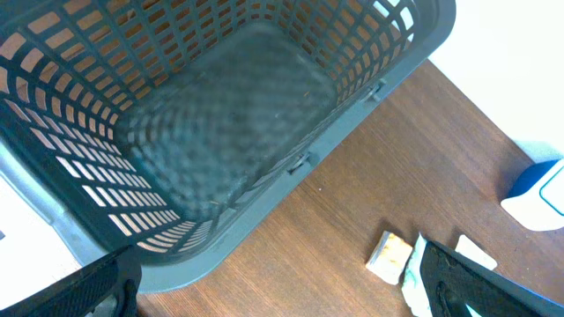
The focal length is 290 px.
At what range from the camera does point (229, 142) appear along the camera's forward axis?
489 mm

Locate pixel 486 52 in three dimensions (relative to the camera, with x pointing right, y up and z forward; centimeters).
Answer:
(38.9, 20.4, 53.9)

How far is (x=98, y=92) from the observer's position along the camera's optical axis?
389mm

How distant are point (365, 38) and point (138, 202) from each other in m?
0.377

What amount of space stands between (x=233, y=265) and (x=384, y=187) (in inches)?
12.28

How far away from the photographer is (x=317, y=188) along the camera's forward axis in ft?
1.727

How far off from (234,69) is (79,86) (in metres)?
0.243

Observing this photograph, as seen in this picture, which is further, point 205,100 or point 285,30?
point 285,30

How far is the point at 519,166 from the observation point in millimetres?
607

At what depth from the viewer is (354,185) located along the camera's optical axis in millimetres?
540

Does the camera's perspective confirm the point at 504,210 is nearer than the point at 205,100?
No

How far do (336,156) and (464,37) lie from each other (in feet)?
1.119

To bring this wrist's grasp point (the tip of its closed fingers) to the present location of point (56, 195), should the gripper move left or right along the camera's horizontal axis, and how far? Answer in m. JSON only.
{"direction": "left", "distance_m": 0.162}

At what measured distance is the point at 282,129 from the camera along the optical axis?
0.509m

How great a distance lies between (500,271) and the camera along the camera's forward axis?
54.8 centimetres

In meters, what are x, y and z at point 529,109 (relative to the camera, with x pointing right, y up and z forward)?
(0.481, 0.097, 0.553)

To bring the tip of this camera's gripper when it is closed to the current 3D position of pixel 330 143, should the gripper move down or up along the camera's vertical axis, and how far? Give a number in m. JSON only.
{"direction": "up", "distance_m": 0.048}

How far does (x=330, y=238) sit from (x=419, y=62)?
0.333 meters

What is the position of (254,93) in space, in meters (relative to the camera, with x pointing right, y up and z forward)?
(-0.052, 0.118, 0.514)

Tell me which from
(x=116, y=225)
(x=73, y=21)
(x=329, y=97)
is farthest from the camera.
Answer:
(x=329, y=97)

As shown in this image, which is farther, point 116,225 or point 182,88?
point 182,88

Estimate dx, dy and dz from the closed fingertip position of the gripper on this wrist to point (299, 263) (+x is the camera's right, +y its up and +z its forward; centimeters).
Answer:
(2.9, -14.6, 39.7)

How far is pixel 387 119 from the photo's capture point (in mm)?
582

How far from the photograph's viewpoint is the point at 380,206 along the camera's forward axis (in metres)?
0.538

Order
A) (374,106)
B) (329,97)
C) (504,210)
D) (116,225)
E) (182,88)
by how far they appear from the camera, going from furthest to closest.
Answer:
1. (504,210)
2. (329,97)
3. (182,88)
4. (374,106)
5. (116,225)

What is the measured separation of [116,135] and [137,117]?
0.044 metres

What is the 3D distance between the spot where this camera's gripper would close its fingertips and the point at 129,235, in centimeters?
18.8
